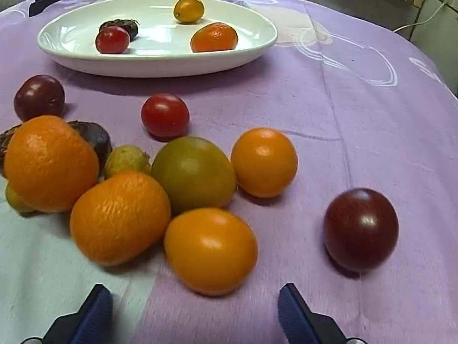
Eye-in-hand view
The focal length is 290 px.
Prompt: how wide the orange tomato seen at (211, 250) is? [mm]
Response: 38

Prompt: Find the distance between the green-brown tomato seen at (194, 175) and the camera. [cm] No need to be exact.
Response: 13

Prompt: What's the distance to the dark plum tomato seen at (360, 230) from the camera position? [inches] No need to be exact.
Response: 5

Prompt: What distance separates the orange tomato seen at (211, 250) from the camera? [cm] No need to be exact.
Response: 11

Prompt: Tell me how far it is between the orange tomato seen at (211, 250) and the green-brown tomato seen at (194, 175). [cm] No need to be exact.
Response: 4

